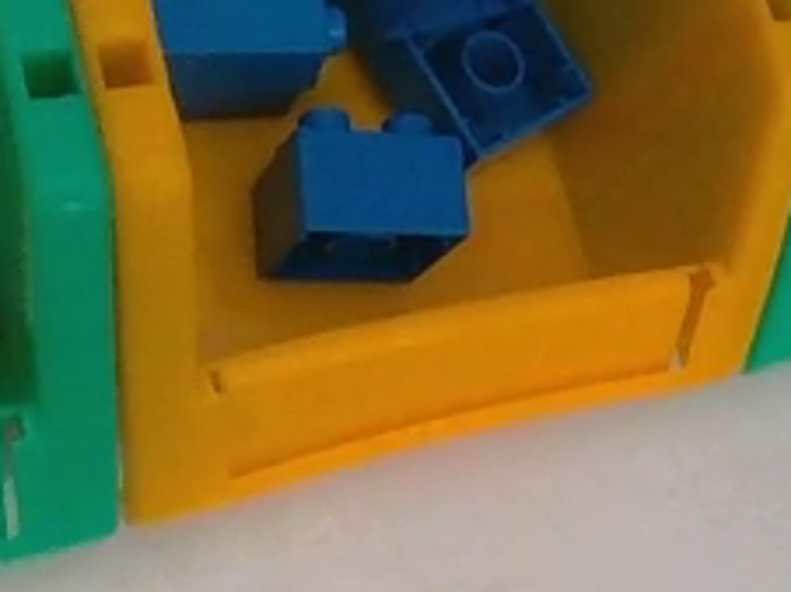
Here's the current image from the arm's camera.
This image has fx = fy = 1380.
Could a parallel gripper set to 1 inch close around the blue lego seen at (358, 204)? No.
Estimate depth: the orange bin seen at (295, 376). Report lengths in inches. 8.4
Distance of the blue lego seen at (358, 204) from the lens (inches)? 9.4
